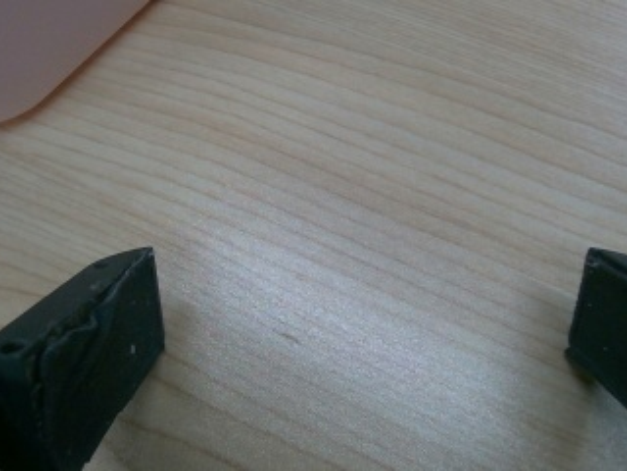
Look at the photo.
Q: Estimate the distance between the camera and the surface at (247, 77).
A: Along the camera's viewing axis, the surface at (247, 77) is 133 mm out.
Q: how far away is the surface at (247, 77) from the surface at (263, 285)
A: Going straight from the surface at (263, 285) to the surface at (247, 77) covers 68 mm.
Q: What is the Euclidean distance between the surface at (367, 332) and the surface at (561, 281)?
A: The vector from the surface at (367, 332) to the surface at (561, 281) has a length of 51 mm.
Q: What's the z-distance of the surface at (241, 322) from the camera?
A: The distance from the camera to the surface at (241, 322) is 102 mm.
